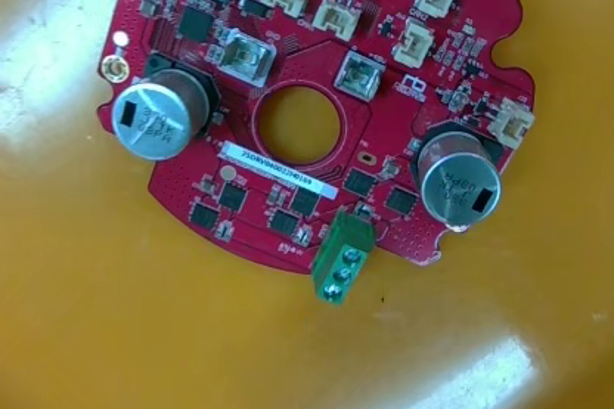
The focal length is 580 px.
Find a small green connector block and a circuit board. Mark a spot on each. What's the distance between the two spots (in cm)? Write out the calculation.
Small green connector block: pixel (347, 244), depth ≈ 12.4 cm
Circuit board: pixel (390, 5), depth ≈ 11.6 cm
Gap in the image plane ≈ 5.0 cm
Depth gap = 12.4 - 11.6 = 0.8 cm
Distance = √(gap in the image plane² + depth gap²) = √(5.0² + 0.8²) = 5.1 cm
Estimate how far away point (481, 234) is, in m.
0.141
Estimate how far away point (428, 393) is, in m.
0.151
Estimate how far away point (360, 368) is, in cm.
14.9
